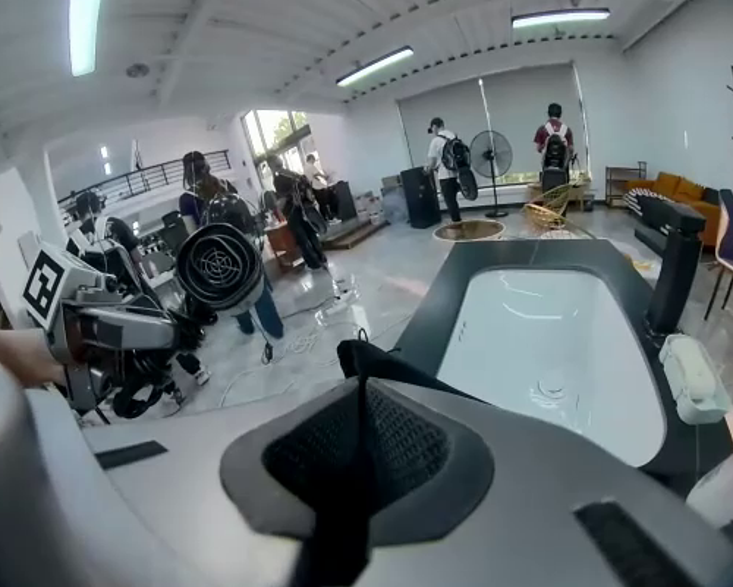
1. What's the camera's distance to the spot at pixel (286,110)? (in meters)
3.016 meters or so.
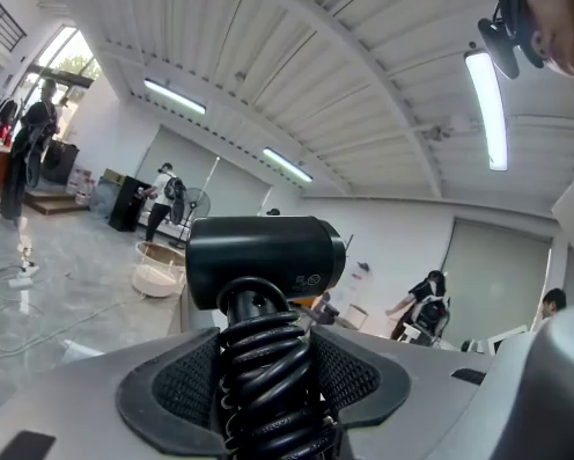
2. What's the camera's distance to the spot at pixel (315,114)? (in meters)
2.369 meters or so.
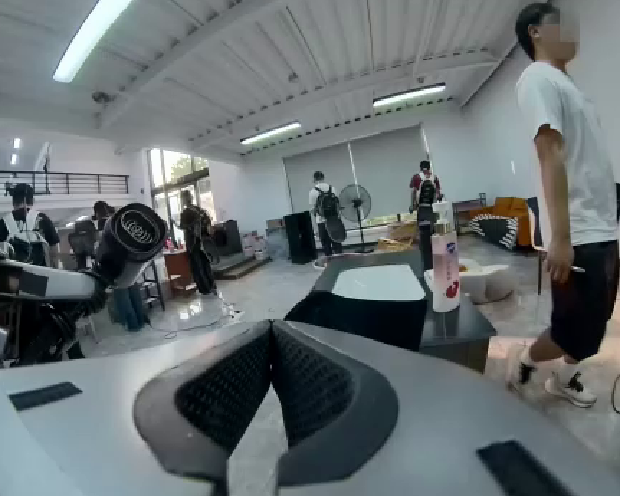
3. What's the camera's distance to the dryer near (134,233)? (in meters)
0.193 meters or so.
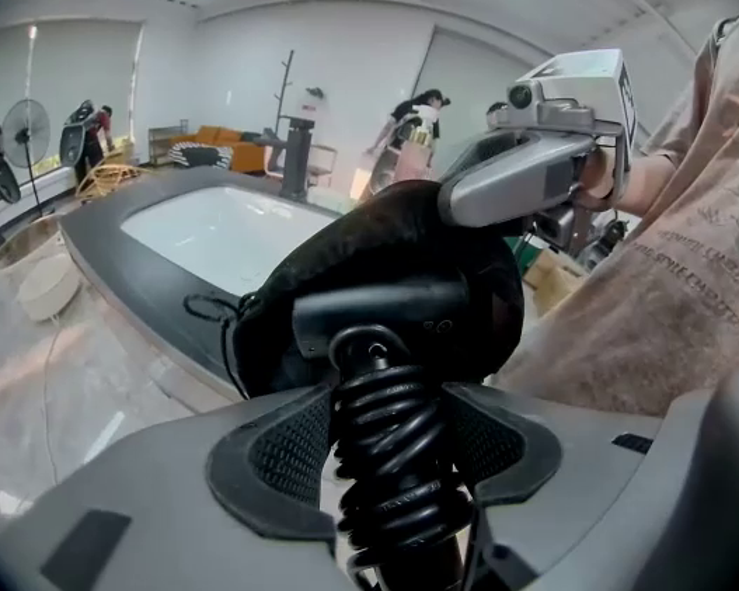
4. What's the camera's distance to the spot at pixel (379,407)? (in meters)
0.096 meters or so.
